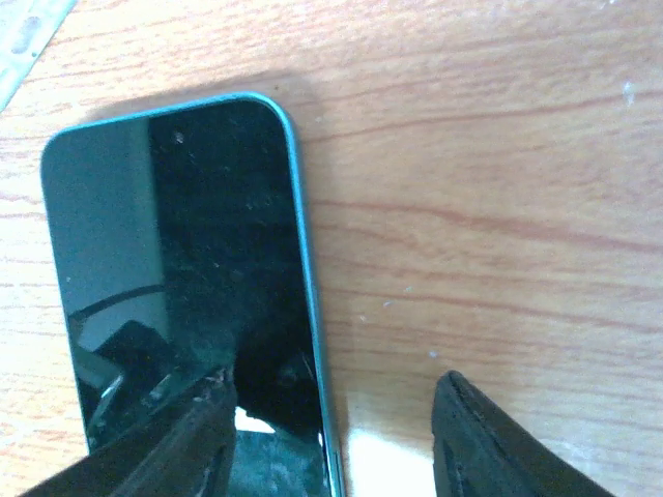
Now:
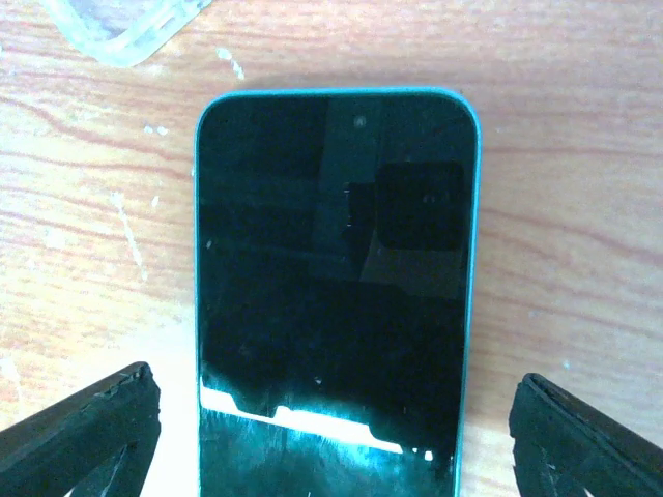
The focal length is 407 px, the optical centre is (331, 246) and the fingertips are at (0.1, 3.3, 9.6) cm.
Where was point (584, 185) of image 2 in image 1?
[414, 160]
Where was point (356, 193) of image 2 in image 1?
[189, 210]
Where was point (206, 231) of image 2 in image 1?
[64, 267]
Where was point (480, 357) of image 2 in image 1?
[344, 356]
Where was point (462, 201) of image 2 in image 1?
[285, 199]
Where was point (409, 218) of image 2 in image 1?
[235, 225]
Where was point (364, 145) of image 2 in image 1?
[182, 160]
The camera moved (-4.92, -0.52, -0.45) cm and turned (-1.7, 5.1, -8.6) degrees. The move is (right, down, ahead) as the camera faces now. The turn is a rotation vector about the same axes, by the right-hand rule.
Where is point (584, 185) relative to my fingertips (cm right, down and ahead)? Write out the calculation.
Match in image 1: (414, 160)
Lens distortion: small
Corrected for the turn = (414, 160) rotated by (1.7, -5.1, 8.6) degrees = (390, 159)
Disparity in x = 390 − 584 = -194 px
Pixels from centre = 390 − 331 = 59 px
Depth = (focal length × move right − pixels from centre × move ahead) ÷ disparity = (407 × (-4.92) − 59 × (-0.45)) ÷ (-194) = (-2002.44 − (-26.55)) ÷ (-194) = -1975.89 ÷ (-194) = 10.2 cm
Right of the camera = (x − centre x) × depth ÷ focal length = (584 − 331) × 10.2 ÷ 407 = 6.3 cm
Down from the camera = (y − centre y) × depth ÷ focal length = (185 − 246) × 10.2 ÷ 407 = -1.5 cm
Offset = (right, down, depth) − fingertips = (6.3, -1.5, 10.2) − (0.1, 3.3, 9.6) = (6.2, -4.8, 0.6) cm
Between the fingers? no
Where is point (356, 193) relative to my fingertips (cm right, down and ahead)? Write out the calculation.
Match in image 1: (189, 210)
Lens distortion: small
Corrected for the turn = (189, 210) rotated by (1.7, -5.1, 8.6) degrees = (155, 172)
Disparity in x = 155 − 356 = -201 px
Pixels from centre = 155 − 331 = -176 px
Depth = (focal length × move right − pixels from centre × move ahead) ÷ disparity = (407 × (-4.92) − (-176) × (-0.45)) ÷ (-201) = (-2002.44 − 79.2) ÷ (-201) = -2081.64 ÷ (-201) = 10.4 cm
Right of the camera = (x − centre x) × depth ÷ focal length = (356 − 331) × 10.4 ÷ 407 = 0.6 cm
Down from the camera = (y − centre y) × depth ÷ focal length = (193 − 246) × 10.4 ÷ 407 = -1.4 cm
Offset = (right, down, depth) − fingertips = (0.6, -1.4, 10.4) − (0.1, 3.3, 9.6) = (0.5, -4.7, 0.8) cm
Between the fingers? no
